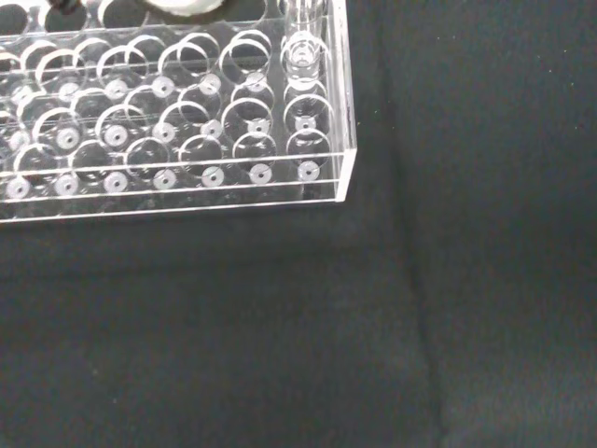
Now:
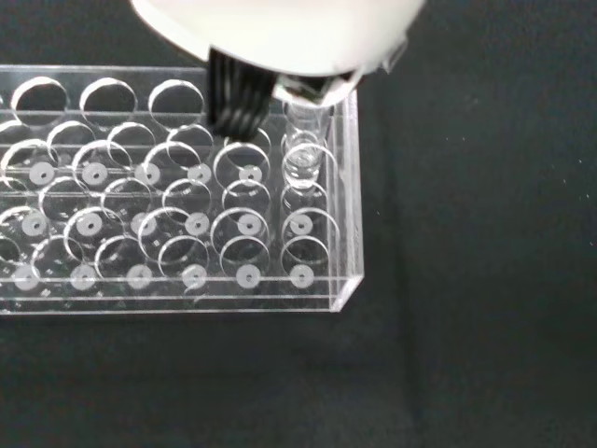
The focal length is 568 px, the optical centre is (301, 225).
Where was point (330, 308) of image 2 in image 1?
[335, 197]
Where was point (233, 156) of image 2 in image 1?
[239, 66]
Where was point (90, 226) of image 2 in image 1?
[117, 137]
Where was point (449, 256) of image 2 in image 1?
[442, 147]
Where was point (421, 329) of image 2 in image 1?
[418, 212]
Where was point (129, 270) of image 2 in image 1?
[154, 175]
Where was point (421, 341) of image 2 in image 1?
[418, 223]
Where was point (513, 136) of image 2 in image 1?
[501, 32]
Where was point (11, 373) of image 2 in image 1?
[60, 269]
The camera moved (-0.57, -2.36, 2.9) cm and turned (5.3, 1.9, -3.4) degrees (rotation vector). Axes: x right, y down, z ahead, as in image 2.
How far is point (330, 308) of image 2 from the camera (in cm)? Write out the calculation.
In image 1: (335, 197)
Lens distortion: small
Corrected for the turn = (335, 197) rotated by (-5.3, -1.9, 3.4) degrees = (316, 251)
Parallax in y = 251 - 308 = -57 px
Pixels from centre = 251 - 225 = 26 px
Depth = (focal length * move down - pixels from centre * move ahead) / parallax = (568 * (-2.36) - 26 * 2.9) / (-57) = (-1340.48 - 75.4) / (-57) = -1415.88 / (-57) = 24.8 cm
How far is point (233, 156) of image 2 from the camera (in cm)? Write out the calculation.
In image 1: (239, 66)
Lens distortion: small
Corrected for the turn = (239, 66) rotated by (-5.3, -1.9, 3.4) degrees = (229, 117)
Parallax in y = 117 - 156 = -39 px
Pixels from centre = 117 - 225 = -108 px
Depth = (focal length * move down - pixels from centre * move ahead) / parallax = (568 * (-2.36) - (-108) * 2.9) / (-39) = (-1340.48 - (-313.2)) / (-39) = -1027.28 / (-39) = 26.3 cm
